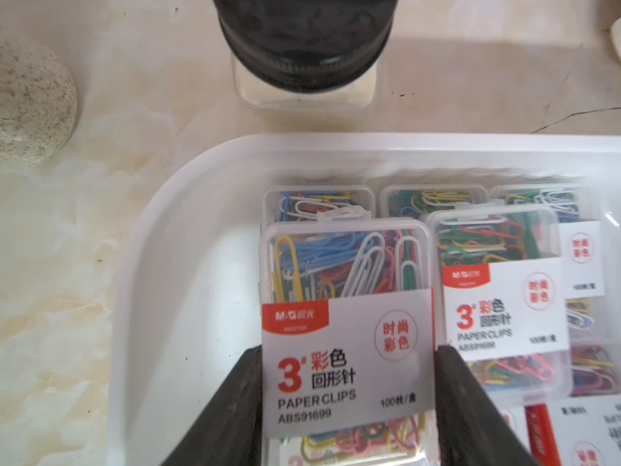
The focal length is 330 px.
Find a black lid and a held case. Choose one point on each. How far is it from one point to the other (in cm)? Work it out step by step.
Black lid: pixel (302, 7), depth ≈ 6.8 cm
Held case: pixel (347, 287), depth ≈ 9.0 cm
Offset in the image plane ≈ 6.2 cm
Depth offset = 9.0 − 6.8 = 2.2 cm
Straight-line distance = √(offset in the image plane² + depth offset²) = √(6.2² + 2.2²) = 6.6 cm
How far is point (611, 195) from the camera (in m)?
0.166
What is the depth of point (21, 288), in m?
0.152
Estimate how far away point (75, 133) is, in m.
0.157
